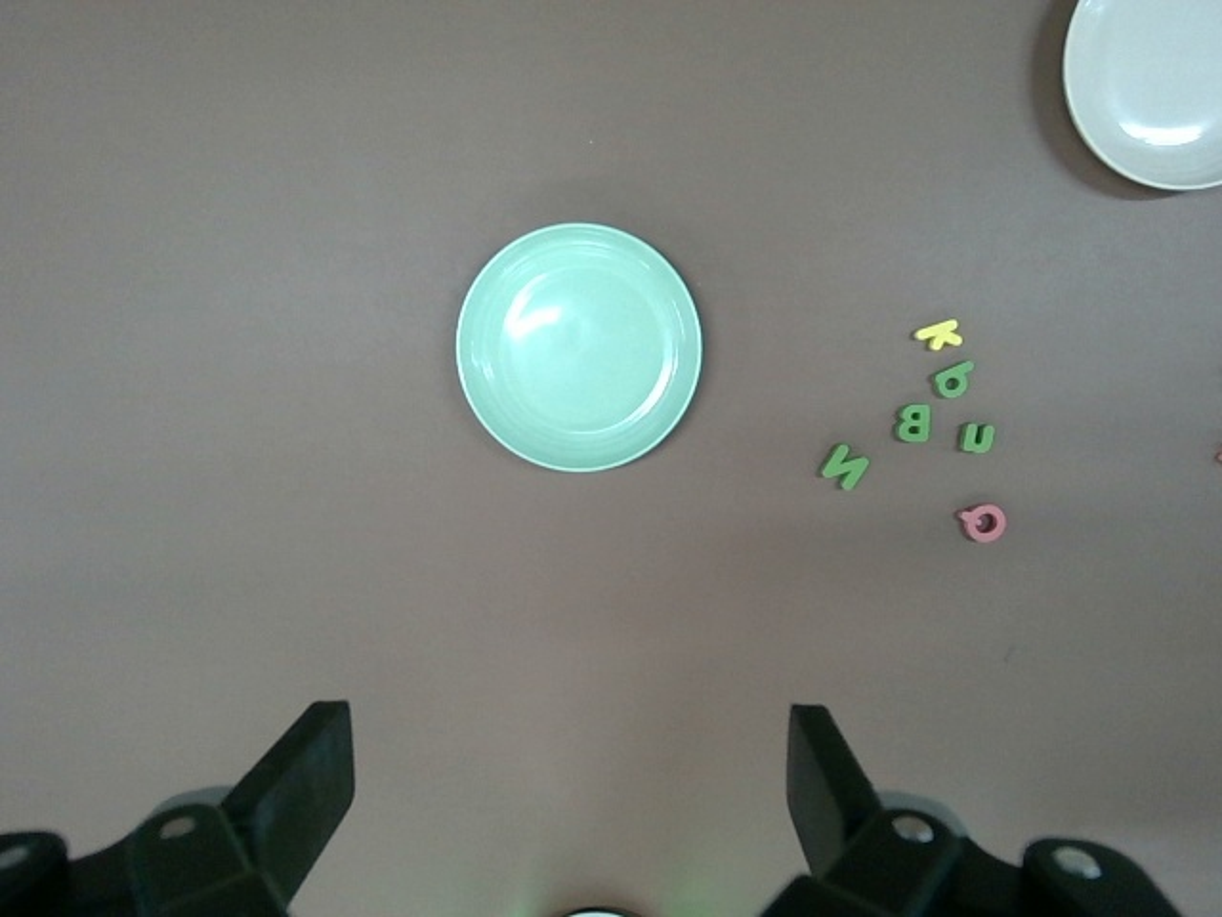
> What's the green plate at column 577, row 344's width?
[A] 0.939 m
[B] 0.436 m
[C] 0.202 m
C
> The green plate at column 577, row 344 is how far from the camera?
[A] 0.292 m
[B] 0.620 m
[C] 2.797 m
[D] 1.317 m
B
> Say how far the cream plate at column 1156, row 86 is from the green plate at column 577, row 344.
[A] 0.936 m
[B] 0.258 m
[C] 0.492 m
C
